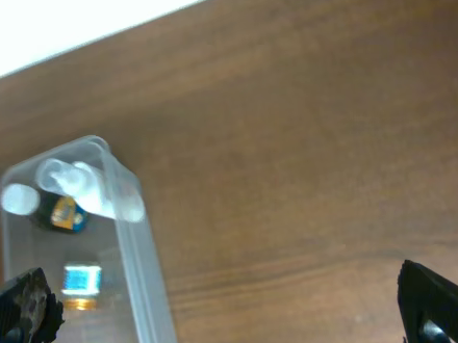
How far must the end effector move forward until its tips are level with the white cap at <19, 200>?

22.3 cm

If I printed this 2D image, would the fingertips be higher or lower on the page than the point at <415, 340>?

higher

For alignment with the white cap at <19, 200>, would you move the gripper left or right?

left

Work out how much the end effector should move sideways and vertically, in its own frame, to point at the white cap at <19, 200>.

left by 19.6 cm, then down by 10.5 cm

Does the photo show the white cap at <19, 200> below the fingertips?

no

